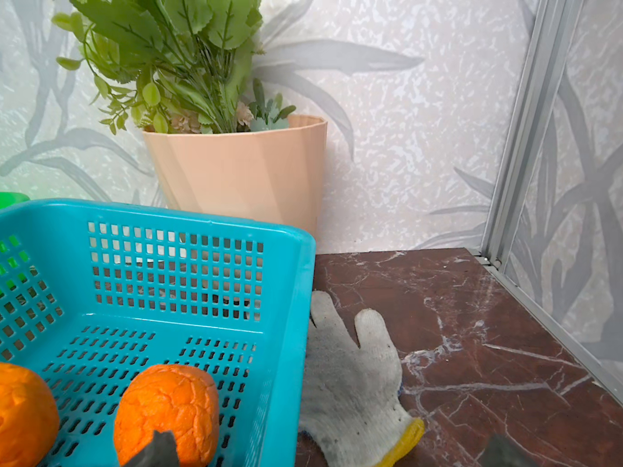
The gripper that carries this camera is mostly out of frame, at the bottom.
How far from the tips of my gripper is the white work glove?
(1) 15 centimetres
(2) 28 centimetres
(1)
fingertips to the blue basket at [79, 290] under 20 centimetres?
(1) Yes
(2) No
(2)
